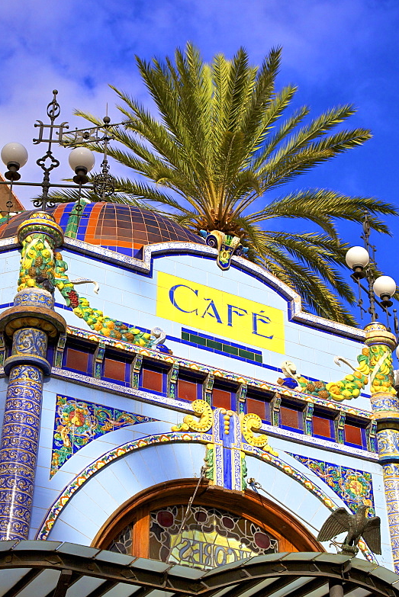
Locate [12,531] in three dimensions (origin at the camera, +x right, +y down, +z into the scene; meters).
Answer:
(-2.32, 2.89, 13.05)

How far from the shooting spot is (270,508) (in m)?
16.1

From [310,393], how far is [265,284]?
2.25m

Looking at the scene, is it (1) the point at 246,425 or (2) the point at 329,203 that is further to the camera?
(2) the point at 329,203

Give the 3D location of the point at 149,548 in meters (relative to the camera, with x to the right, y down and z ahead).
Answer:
(-0.73, 3.61, 15.12)

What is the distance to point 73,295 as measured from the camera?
52.6 ft

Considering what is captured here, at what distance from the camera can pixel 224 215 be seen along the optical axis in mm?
26443

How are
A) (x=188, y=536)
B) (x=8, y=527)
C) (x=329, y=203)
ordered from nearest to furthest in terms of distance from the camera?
(x=8, y=527) < (x=188, y=536) < (x=329, y=203)

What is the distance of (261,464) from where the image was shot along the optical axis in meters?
16.2

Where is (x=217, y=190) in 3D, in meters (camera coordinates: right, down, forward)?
(0.45, -2.66, 26.16)

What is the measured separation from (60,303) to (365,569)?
20.4ft

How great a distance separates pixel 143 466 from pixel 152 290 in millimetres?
3142

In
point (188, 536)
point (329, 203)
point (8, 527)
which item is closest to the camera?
point (8, 527)

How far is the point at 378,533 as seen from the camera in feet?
43.4

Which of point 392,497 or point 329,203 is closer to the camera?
point 392,497

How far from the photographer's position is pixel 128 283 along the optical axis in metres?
16.9

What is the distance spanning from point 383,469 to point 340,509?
14.5 feet

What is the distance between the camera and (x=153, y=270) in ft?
56.8

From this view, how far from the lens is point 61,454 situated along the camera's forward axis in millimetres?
14421

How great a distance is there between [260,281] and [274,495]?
407 cm

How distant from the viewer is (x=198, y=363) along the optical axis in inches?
647

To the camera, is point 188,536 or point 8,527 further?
point 188,536

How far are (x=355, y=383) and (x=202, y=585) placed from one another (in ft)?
21.1
